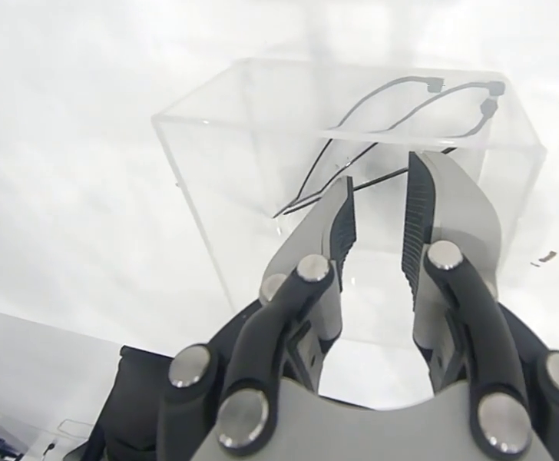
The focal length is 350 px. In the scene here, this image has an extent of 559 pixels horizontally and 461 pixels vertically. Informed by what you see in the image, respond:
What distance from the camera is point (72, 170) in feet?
0.652

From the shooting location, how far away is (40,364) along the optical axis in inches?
118.23

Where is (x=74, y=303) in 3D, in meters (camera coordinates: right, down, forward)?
(-0.138, 0.047, 0.310)

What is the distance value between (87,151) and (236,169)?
72 millimetres

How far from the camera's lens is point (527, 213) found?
4.75 inches

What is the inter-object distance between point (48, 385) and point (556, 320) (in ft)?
12.037

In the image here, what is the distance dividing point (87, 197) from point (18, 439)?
5235mm

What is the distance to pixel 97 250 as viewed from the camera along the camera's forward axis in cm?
24.6

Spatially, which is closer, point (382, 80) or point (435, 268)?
point (435, 268)

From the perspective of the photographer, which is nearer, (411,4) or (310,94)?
(411,4)

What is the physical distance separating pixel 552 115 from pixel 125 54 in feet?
0.511

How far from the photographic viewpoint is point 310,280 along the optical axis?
0.088 m

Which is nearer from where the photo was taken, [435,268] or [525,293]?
[435,268]

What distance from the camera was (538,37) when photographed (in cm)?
7.8

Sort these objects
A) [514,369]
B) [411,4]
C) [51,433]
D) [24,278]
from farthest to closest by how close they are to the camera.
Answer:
[51,433]
[24,278]
[411,4]
[514,369]

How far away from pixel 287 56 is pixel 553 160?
0.341 ft

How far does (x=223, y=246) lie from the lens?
206 mm

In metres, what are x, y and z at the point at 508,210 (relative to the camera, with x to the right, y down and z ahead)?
(0.094, -0.007, 0.123)

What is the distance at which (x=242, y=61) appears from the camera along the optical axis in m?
0.123

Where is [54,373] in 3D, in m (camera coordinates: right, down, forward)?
(-1.427, 0.919, 3.056)

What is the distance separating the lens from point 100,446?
42.90 inches

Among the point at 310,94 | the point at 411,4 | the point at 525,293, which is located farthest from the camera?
the point at 525,293

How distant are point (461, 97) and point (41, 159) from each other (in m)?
0.196
